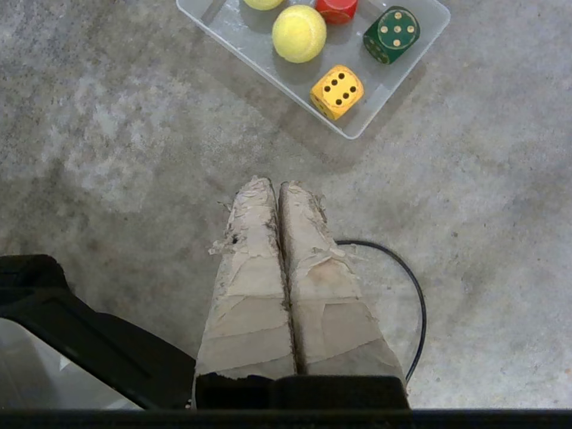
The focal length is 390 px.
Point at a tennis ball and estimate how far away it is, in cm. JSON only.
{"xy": [298, 33], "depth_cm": 44.8}
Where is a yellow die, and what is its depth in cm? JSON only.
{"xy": [336, 92], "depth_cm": 45.9}
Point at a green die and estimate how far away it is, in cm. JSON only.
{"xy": [392, 34], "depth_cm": 44.7}
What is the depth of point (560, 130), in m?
0.50
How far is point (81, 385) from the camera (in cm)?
31.9
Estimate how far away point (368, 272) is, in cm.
53.8
